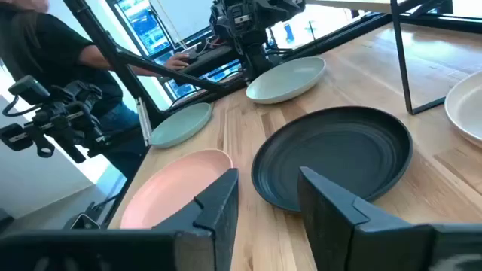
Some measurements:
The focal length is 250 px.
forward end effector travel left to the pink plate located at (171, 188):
11 inches
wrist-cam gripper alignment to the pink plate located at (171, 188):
6 inches to the left, 8 inches down
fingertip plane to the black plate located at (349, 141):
9 inches
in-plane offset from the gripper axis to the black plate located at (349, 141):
5 inches to the right, 3 inches down
